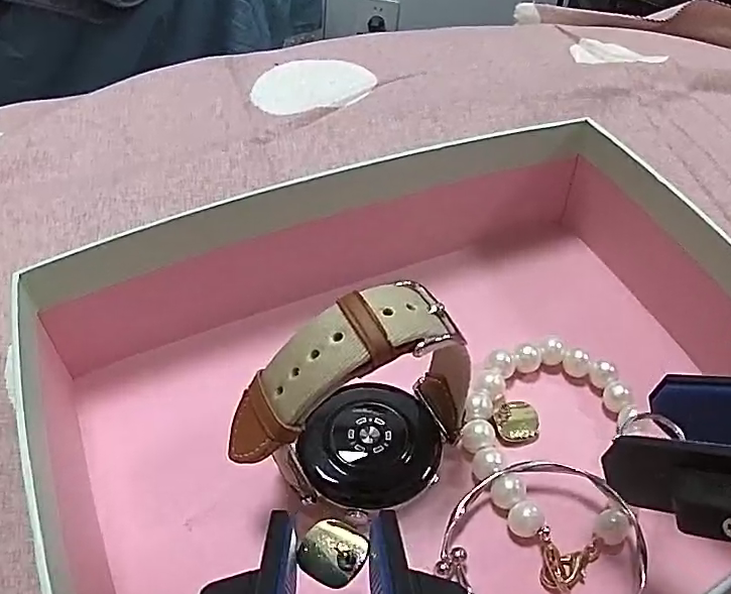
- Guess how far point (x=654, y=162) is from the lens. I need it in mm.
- 275 millimeters
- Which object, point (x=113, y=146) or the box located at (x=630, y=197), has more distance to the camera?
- point (x=113, y=146)
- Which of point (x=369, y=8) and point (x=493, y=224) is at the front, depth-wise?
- point (x=493, y=224)
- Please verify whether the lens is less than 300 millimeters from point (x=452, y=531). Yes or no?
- yes
